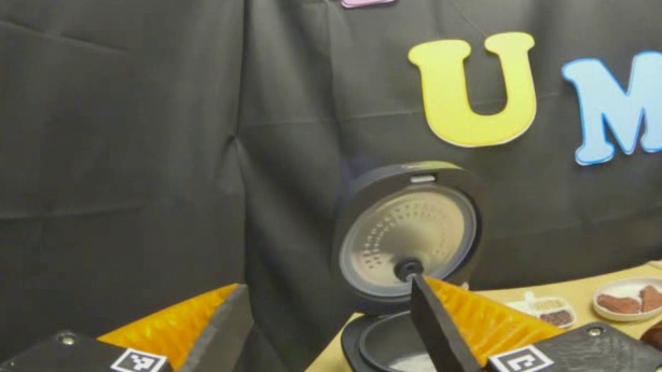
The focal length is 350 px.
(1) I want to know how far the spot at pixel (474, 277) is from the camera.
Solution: 873 millimeters.
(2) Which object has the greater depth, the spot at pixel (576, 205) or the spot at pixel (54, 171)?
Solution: The spot at pixel (576, 205).
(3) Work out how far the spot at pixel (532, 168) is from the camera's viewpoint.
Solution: 789 millimeters.
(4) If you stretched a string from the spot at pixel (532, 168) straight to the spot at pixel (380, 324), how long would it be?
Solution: 607 millimeters.
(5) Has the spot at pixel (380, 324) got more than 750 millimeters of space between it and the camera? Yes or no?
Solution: No.
